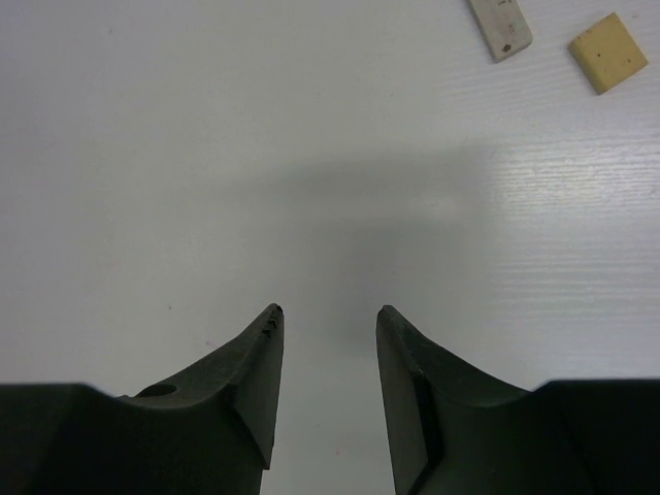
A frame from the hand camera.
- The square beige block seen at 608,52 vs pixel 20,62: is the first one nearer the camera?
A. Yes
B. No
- A
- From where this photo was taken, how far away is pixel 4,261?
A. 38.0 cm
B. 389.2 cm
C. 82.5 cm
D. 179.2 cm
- A
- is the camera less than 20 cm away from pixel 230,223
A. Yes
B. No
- B
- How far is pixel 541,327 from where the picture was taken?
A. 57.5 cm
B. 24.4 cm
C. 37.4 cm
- B
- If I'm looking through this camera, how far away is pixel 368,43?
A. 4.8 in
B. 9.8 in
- B
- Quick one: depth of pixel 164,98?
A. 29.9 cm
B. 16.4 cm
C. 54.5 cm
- A
